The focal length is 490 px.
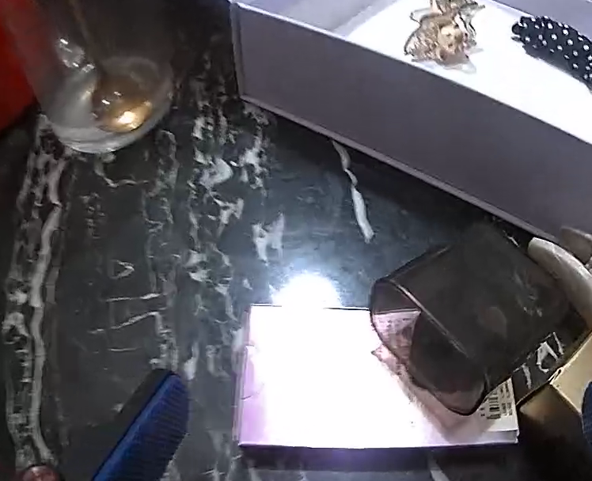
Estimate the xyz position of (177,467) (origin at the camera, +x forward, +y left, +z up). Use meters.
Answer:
(0.149, 0.043, -0.076)

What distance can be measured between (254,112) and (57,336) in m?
0.149

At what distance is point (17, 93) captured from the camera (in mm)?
249

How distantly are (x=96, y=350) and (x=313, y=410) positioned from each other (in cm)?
9.0

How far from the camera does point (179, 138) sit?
243 mm

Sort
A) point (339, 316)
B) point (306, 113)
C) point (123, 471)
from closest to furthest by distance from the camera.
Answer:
point (123, 471), point (339, 316), point (306, 113)

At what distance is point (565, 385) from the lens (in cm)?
11.9

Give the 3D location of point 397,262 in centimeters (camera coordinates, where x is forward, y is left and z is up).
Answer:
(19.4, -4.1, -0.9)

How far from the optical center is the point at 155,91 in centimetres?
23.3

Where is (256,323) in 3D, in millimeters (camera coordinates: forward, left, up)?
(162, 14, -28)

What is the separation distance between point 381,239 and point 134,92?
0.137 metres

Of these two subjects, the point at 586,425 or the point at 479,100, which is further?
the point at 479,100

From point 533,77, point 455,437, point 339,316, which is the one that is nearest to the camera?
point 455,437

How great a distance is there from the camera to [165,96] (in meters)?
0.245

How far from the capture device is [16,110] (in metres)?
0.254

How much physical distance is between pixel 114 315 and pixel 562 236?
191 mm

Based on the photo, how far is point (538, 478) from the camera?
137mm

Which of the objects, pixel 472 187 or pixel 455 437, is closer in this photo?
pixel 455 437

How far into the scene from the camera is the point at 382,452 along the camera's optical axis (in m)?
0.149

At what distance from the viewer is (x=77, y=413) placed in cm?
16.1

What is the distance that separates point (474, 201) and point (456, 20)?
0.409 ft

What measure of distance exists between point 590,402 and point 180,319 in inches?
5.64
